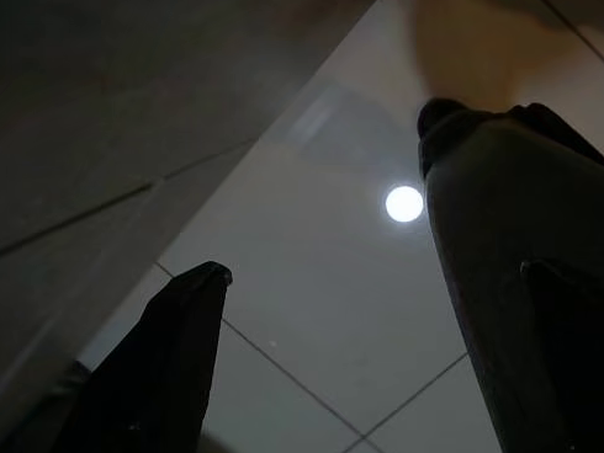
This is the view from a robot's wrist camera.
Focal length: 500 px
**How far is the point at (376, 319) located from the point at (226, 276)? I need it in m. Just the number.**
0.591

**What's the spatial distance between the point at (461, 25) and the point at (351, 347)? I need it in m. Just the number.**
0.443

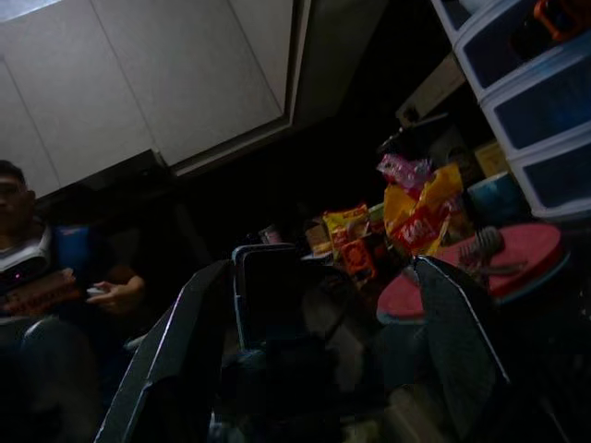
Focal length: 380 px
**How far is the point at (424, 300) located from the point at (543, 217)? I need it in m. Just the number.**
0.591

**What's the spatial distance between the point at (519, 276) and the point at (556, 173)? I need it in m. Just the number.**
0.312

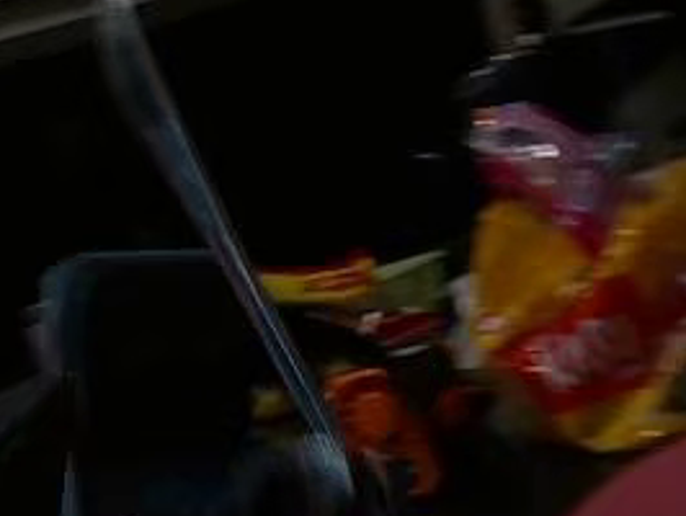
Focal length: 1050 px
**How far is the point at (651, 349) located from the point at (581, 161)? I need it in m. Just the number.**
0.115

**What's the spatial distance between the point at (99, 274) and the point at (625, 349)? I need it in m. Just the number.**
0.432

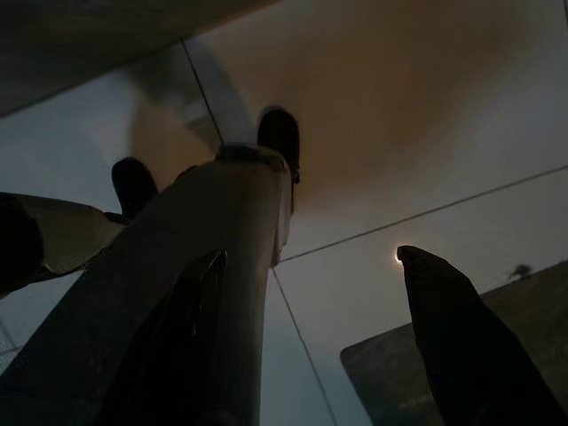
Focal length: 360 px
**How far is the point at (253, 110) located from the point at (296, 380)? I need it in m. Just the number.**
0.518

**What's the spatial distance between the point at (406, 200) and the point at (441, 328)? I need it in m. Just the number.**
0.553

